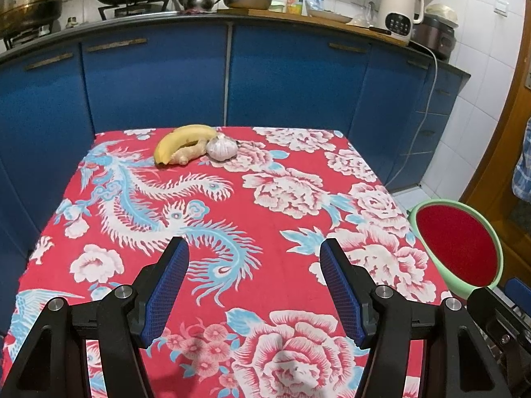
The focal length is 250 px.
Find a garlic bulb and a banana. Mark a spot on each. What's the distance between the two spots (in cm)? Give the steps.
Garlic bulb: pixel (222, 149), depth ≈ 42.4 cm
Banana: pixel (181, 140), depth ≈ 44.5 cm
Difference in the image plane ≈ 8.1 cm
Depth difference = 44.5 − 42.4 = 2.1 cm
Distance = √(difference in the image plane² + depth difference²) = √(8.1² + 2.1²) = 8.4 cm
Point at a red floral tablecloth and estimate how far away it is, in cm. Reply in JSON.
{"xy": [283, 224], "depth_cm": 33.5}
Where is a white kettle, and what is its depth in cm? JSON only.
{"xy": [398, 9], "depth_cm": 72.7}
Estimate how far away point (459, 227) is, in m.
0.427
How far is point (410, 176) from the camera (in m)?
1.240
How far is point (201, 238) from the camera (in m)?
0.302
